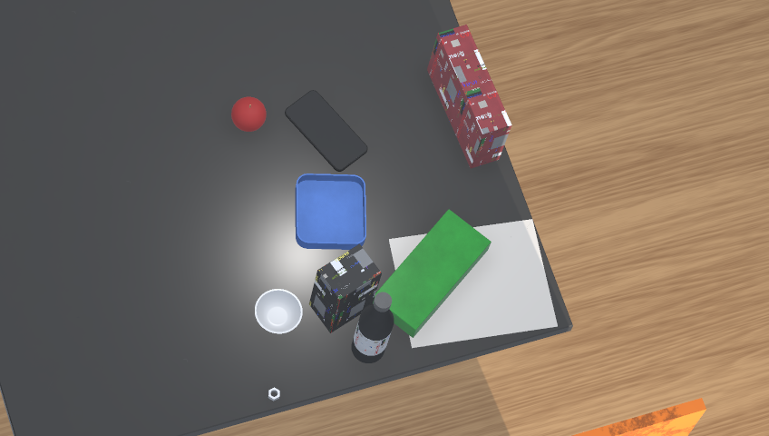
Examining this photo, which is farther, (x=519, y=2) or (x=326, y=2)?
(x=519, y=2)

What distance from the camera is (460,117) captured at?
475.4 cm

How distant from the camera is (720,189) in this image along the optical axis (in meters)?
5.558

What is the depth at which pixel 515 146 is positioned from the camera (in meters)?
5.541

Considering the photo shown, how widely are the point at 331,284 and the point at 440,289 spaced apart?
0.245m

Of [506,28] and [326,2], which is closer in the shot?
[326,2]

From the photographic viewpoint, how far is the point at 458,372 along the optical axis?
209.57 inches

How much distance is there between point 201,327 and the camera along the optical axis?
460.9cm

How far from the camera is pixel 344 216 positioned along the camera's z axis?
4722mm

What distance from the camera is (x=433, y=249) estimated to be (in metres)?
4.675

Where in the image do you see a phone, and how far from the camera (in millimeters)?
(326, 131), 4779 millimeters

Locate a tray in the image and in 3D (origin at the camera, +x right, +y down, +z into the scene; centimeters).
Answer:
(330, 211), at (-9.8, -1.2, 472.3)

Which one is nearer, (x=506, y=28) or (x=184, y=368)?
(x=184, y=368)

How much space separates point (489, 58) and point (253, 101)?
1007 mm

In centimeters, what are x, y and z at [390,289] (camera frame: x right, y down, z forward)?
(1.0, 12.7, 463.4)

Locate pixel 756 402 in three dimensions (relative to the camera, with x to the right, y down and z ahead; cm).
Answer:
(76.8, 38.1, 537.4)

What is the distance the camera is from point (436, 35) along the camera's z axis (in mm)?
4893

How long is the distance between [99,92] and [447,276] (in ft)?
2.378

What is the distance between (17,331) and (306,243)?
536mm
